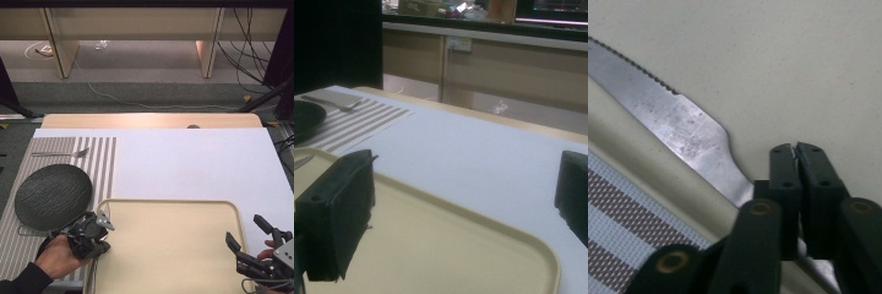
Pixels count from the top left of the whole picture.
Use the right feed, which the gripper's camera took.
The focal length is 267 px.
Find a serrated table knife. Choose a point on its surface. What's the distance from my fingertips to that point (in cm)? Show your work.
Where the fingertips would meet: at (795, 164), depth ~ 11.4 cm
Serrated table knife: at (644, 104), depth ~ 11.1 cm
Ahead = object depth - fingertip depth = 11.1 - 11.4 = -0.3 cm
Right of the fingertips ~ -6.3 cm
Down from the fingertips ~ -2.5 cm
Distance = sqrt(ahead**2 + right**2 + down**2) = sqrt((-0.3)**2 + (-6.3)**2 + (-2.5)**2) = 6.8 cm
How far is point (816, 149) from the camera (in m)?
0.092
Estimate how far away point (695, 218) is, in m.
0.104
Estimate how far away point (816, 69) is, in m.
0.116
